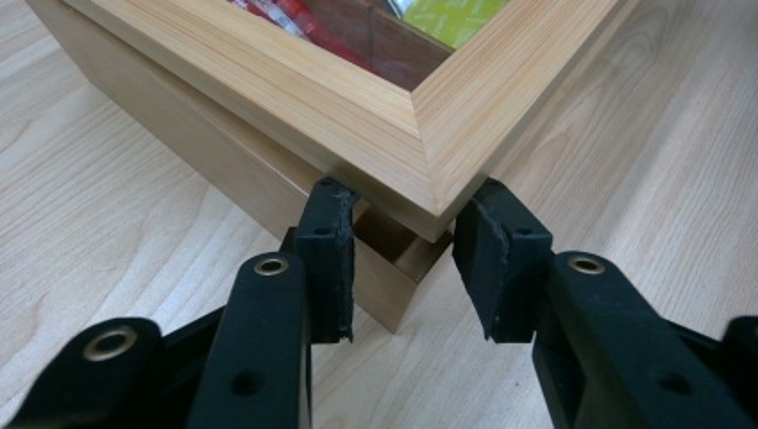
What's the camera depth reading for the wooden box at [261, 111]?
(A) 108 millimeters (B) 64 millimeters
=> (A)
